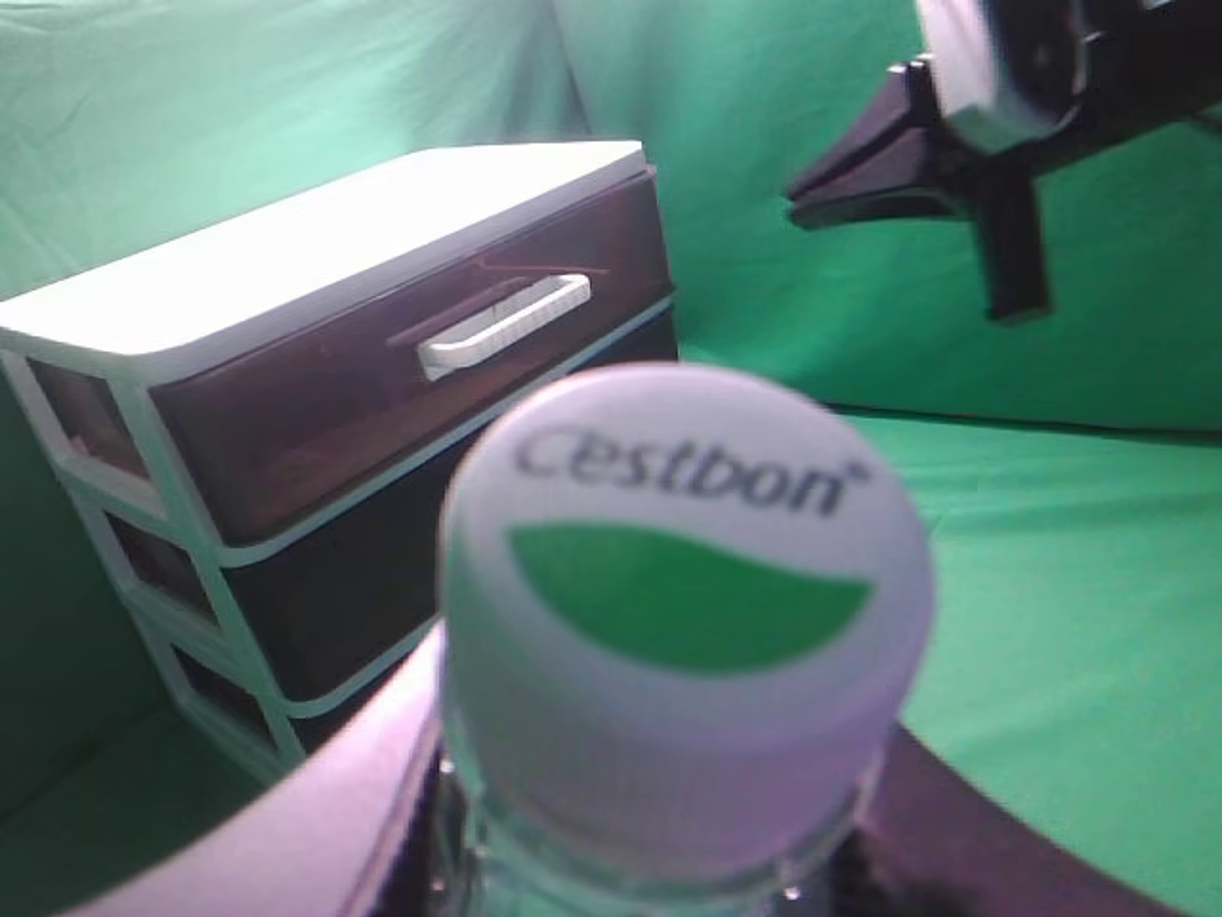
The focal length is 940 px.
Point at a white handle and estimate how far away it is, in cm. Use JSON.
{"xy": [482, 335], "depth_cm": 46.8}
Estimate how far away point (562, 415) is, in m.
0.07
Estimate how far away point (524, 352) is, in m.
0.53
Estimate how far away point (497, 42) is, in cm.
77.0
